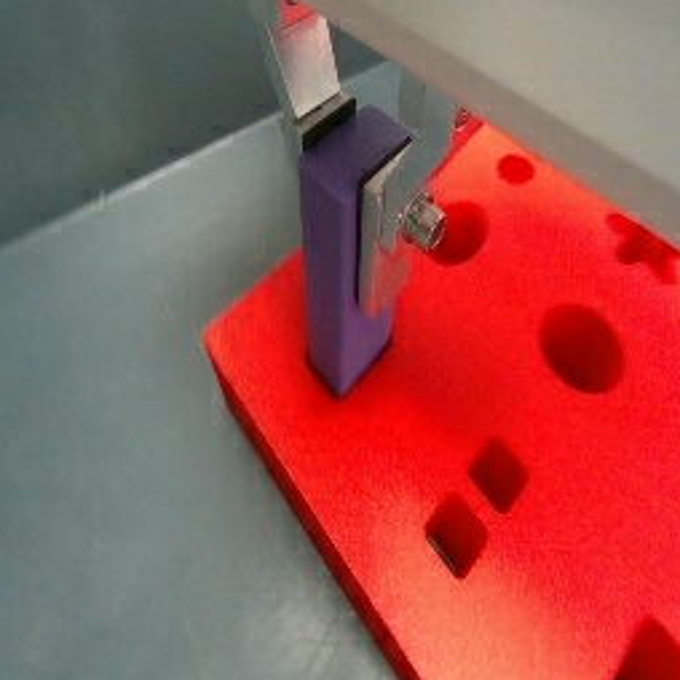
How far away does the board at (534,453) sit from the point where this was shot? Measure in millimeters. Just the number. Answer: 158
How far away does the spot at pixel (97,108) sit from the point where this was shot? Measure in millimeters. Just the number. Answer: 270
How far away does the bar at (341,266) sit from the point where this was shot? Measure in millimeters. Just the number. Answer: 137
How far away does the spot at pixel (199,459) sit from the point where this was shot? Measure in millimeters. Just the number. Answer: 209
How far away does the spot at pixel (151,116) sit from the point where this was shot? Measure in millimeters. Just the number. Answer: 288
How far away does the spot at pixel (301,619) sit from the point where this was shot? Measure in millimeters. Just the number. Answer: 179
